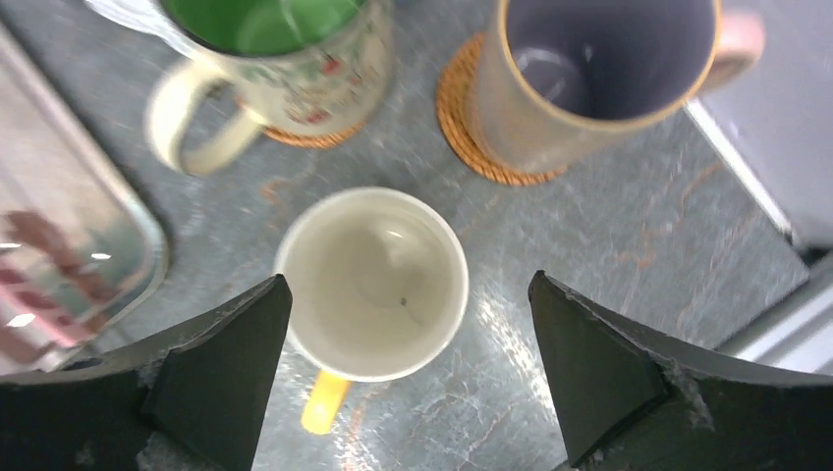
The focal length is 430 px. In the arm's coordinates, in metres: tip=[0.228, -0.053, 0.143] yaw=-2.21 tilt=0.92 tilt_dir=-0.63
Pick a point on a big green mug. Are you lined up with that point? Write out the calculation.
Big green mug: at (299, 51)
Spot straight below the gripper: (415, 268)
Offset right in the image ≈ -0.045 m
Offset up in the image ≈ 0.092 m
Image right, in the arm's axes = (cos(yaw), sin(yaw)) = (cos(-2.21), sin(-2.21)) = (-0.597, -0.803)
Image up, in the arm's axes = (-sin(yaw), cos(yaw)) = (0.803, -0.597)
Move = offset right · image right + offset up · image up = -0.045 · (-0.597, -0.803) + 0.092 · (0.803, -0.597) = (0.101, -0.019) m
New position = tip + move = (0.228, -0.053) + (0.101, -0.019) = (0.329, -0.072) m
Length of the move = √(0.101² + (-0.019)²) = 0.103 m
Lined up (within 0.02 m)? 0.103 ≥ 0.02, so no
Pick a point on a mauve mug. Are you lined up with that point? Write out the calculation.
Mauve mug: at (594, 66)
Spot straight below the gripper: (415, 268)
Offset right in the image ≈ 0.112 m
Offset up in the image ≈ 0.127 m
Image right, in the arm's axes = (cos(yaw), sin(yaw)) = (cos(-2.21), sin(-2.21)) = (-0.597, -0.803)
Image up, in the arm's axes = (-sin(yaw), cos(yaw)) = (0.803, -0.597)
Move = offset right · image right + offset up · image up = 0.112 · (-0.597, -0.803) + 0.127 · (0.803, -0.597) = (0.035, -0.166) m
New position = tip + move = (0.228, -0.053) + (0.035, -0.166) = (0.263, -0.219) m
Length of the move = √(0.035² + (-0.166)²) = 0.170 m
Lined up (within 0.02 m)? 0.170 ≥ 0.02, so no
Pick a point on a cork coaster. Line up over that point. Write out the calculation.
Cork coaster: at (458, 74)
Spot straight below the gripper: (415, 268)
Offset right in the image ≈ 0.029 m
Offset up in the image ≈ 0.130 m
Image right, in the arm's axes = (cos(yaw), sin(yaw)) = (cos(-2.21), sin(-2.21)) = (-0.597, -0.803)
Image up, in the arm's axes = (-sin(yaw), cos(yaw)) = (0.803, -0.597)
Move = offset right · image right + offset up · image up = 0.029 · (-0.597, -0.803) + 0.130 · (0.803, -0.597) = (0.087, -0.101) m
New position = tip + move = (0.228, -0.053) + (0.087, -0.101) = (0.315, -0.154) m
Length of the move = √(0.087² + (-0.101)²) = 0.133 m
Lined up already (within 0.02 m)? 0.133 ≥ 0.02, so no
